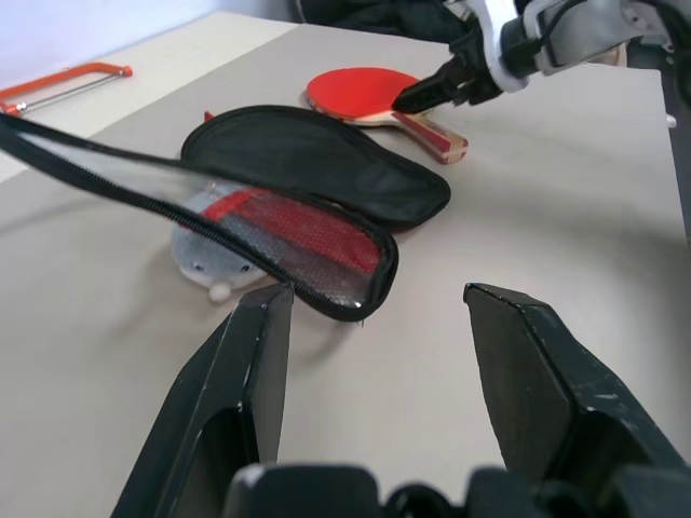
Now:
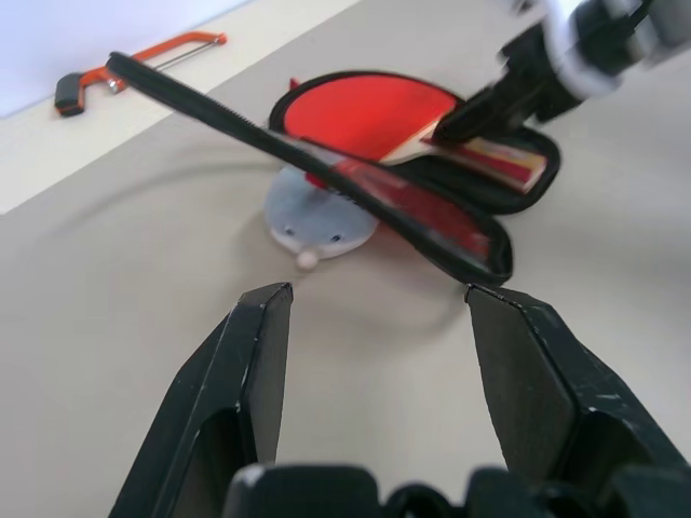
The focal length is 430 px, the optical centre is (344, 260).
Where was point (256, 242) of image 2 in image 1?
[166, 278]
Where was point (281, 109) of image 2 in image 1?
[194, 140]
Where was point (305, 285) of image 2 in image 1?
[217, 319]
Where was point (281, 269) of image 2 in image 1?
[192, 304]
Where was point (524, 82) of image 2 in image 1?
moved
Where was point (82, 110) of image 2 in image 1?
out of view
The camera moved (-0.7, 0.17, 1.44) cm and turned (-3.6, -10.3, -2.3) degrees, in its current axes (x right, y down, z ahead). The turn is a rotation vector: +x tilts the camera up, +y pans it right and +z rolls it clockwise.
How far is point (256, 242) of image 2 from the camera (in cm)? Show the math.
Match in image 1: (166, 278)
Lens distortion: small
Corrected for the turn = (166, 278) rotated by (3.6, 10.3, 2.3) degrees = (251, 245)
Disparity in x = 251 − 256 = -5 px, too small to triangulate
Estimated depth ≈ 31.2 cm
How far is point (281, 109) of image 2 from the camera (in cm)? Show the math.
Match in image 1: (194, 140)
Lens distortion: small
Corrected for the turn = (194, 140) rotated by (3.6, 10.3, 2.3) degrees = (280, 112)
Disparity in y = 112 − 109 = 3 px, too small to triangulate
Estimated depth ≈ 41.3 cm
